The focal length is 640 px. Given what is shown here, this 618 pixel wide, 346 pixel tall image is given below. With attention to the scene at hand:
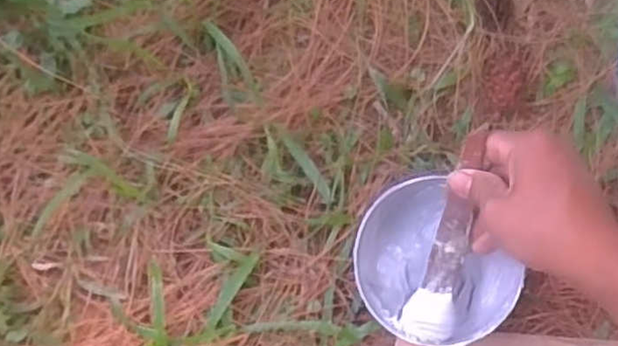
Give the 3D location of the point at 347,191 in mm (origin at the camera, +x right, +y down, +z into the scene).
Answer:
(36, 17, 569)

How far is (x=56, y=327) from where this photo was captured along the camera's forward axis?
0.615m

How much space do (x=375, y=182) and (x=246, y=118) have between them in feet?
0.426

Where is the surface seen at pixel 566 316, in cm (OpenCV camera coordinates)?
(21.7, 12.1, 49.9)

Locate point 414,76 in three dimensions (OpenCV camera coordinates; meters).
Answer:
(0.096, -0.086, 0.573)

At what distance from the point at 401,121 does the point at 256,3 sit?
0.181 meters

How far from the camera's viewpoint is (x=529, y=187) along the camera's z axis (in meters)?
0.368

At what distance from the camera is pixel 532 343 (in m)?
0.501

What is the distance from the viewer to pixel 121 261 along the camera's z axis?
0.633 m

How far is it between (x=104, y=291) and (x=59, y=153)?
13.5cm

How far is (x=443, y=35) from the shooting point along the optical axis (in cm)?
57.4

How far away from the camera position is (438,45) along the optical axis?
1.881 feet

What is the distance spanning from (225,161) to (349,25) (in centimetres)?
16.7

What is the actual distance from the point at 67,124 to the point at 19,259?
5.15 inches

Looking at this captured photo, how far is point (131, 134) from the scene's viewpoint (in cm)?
64.1

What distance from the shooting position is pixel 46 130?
0.679m

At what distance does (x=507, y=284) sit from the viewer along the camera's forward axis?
1.675 ft

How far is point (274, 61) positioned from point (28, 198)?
258 millimetres
